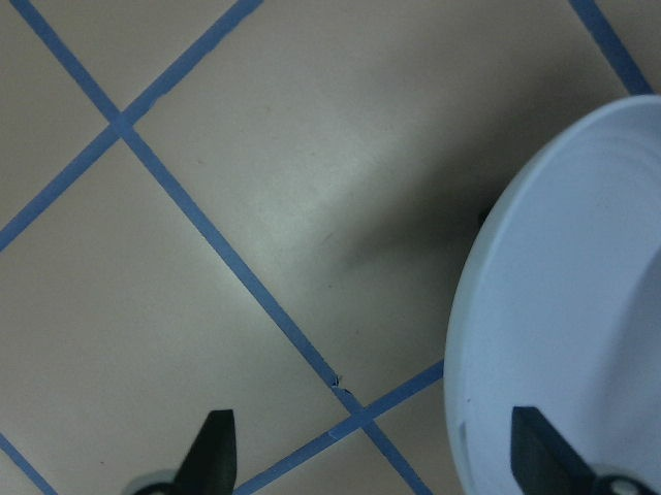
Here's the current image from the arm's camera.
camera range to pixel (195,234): 11.5 inches
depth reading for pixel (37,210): 11.8 inches
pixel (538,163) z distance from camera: 6.8 inches
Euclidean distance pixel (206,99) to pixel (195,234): 3.1 inches
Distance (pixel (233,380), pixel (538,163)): 9.1 inches
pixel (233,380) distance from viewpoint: 12.3 inches
